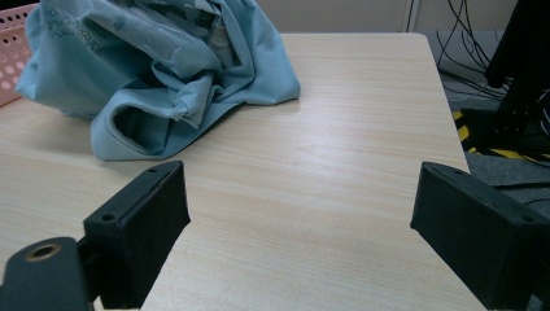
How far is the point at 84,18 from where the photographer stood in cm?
20.2

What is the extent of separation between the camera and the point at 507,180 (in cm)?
103.8

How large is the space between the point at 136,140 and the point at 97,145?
31 millimetres

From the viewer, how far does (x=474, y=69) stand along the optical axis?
61.94 inches

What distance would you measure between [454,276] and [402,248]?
0.091ft

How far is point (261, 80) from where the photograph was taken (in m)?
0.312

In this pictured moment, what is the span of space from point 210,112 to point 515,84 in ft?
4.360

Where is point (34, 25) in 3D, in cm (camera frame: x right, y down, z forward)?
(-26.2, -14.2, 30.5)

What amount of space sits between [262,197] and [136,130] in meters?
0.138

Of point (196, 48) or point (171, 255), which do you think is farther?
point (196, 48)

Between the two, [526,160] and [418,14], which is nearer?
[526,160]

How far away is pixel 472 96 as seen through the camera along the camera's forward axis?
150.3cm

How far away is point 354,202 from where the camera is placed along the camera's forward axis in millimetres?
193

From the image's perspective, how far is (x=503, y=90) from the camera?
1.484 metres

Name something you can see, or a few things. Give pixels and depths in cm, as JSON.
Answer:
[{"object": "open cuff", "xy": [132, 126], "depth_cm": 25.4}]

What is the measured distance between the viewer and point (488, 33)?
1.348 m

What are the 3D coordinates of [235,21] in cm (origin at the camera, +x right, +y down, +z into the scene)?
(-3.9, -13.6, 28.4)

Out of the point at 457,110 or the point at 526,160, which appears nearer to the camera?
the point at 526,160
